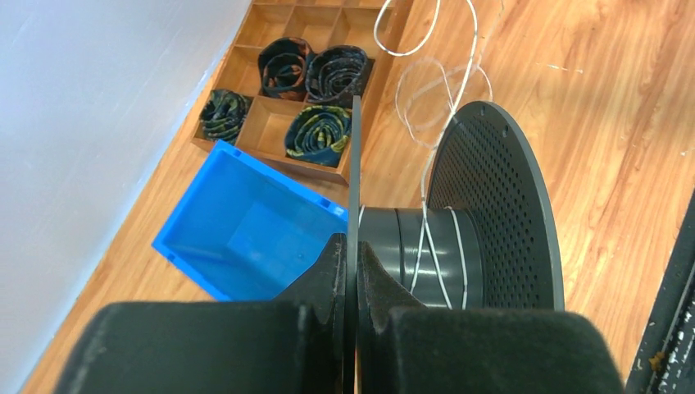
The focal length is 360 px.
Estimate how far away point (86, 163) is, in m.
0.525
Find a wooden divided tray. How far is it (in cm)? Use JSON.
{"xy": [331, 22], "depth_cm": 57.0}
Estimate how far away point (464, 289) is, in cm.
16.2
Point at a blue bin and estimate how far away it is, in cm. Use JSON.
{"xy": [247, 230], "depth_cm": 51.4}
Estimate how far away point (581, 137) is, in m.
0.421
